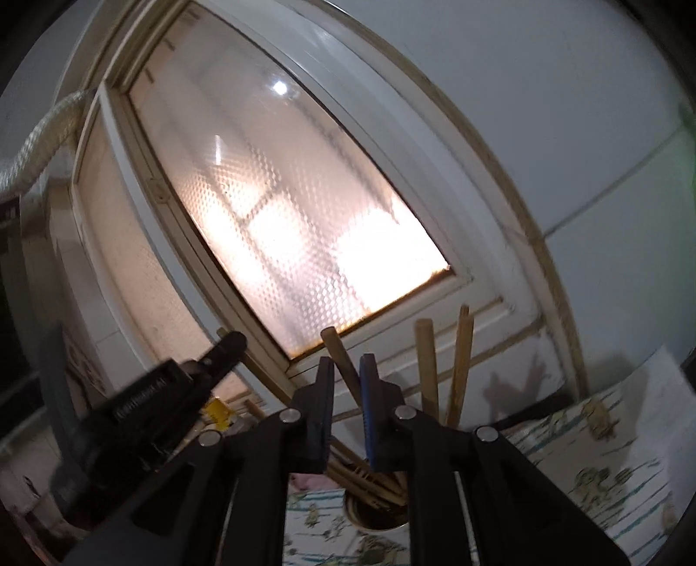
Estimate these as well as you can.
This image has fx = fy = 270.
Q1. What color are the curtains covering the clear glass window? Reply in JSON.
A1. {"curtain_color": null, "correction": "The window has no curtains, and its glass is textured, not clear."}

Q2. Give the depth of the spot at pixel x=349, y=269 relative to the camera. Answer in mm. Answer in a sentence.
A2. The camera sees the spot at pixel x=349, y=269 at a depth of 382 millimeters.

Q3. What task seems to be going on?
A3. Handling wooden-handled utensils in a container

Q4. Please tell me the depth of the holder at x=379, y=516 as seen from the camera. Answer in mm. Answer in a sentence.
A4. The distance between the lens and the holder at x=379, y=516 is 158 millimeters.

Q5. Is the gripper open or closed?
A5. Partly open

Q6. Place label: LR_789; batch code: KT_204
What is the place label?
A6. LR_789

Q7. Give me the depth of the spot at pixel x=379, y=287. Answer in mm. Answer in a sentence.
A7. In this image, the depth of the spot at pixel x=379, y=287 is roughly 375 millimeters.

Q8. Tell me the distance from the camera to the spot at pixel x=507, y=205. Answer in mm. Answer in a sentence.
A8. Seen from the camera, the spot at pixel x=507, y=205 lies at a depth of 129 millimeters.

